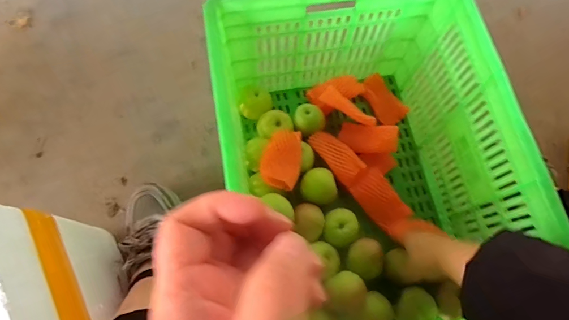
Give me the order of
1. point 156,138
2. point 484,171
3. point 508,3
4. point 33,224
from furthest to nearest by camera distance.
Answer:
point 508,3
point 156,138
point 484,171
point 33,224

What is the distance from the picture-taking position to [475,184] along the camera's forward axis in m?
0.541

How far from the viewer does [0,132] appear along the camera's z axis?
2.350 feet

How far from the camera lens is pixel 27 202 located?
0.658 metres

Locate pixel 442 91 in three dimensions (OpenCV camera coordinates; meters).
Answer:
(0.270, -0.117, 0.614)

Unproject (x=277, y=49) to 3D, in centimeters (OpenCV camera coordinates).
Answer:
(-1.1, -19.3, 62.6)

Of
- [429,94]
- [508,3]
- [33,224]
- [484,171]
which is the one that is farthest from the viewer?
[508,3]

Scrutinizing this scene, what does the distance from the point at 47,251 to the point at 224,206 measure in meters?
0.381

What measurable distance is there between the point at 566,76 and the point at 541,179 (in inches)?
23.86

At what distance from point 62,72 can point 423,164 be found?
2.596ft

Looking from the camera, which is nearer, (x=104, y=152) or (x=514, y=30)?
(x=104, y=152)

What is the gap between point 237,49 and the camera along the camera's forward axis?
605mm

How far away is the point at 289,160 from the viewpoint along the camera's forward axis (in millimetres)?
625

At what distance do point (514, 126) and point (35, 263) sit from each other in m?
0.590

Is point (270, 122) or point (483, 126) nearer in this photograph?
point (483, 126)

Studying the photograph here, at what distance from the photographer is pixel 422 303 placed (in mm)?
580

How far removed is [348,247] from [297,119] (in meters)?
0.254

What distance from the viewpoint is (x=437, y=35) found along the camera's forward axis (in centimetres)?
58.8

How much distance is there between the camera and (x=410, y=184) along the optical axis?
0.688 m

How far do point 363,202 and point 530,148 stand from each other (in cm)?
27.7

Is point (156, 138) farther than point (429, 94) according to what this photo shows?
Yes

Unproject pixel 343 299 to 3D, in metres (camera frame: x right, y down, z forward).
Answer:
(0.092, 0.217, 0.558)

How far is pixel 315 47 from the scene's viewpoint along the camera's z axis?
0.637 meters
